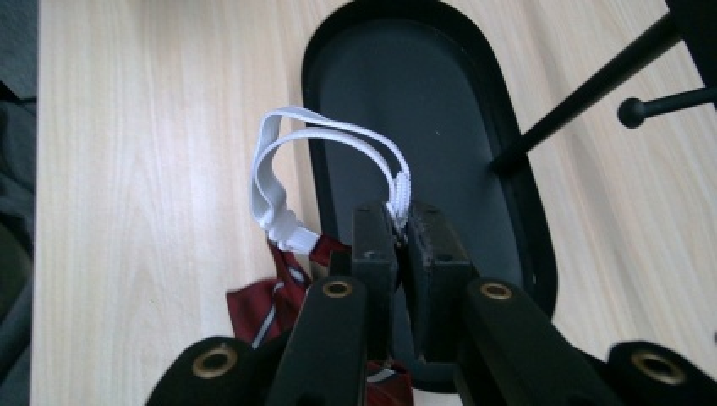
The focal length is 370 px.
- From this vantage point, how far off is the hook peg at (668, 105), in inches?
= 4.1
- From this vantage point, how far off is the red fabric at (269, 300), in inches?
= 10.1
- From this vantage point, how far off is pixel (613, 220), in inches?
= 11.5
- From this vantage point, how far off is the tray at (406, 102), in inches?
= 11.9
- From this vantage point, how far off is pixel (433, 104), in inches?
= 12.0
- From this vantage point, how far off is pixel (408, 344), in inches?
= 10.0
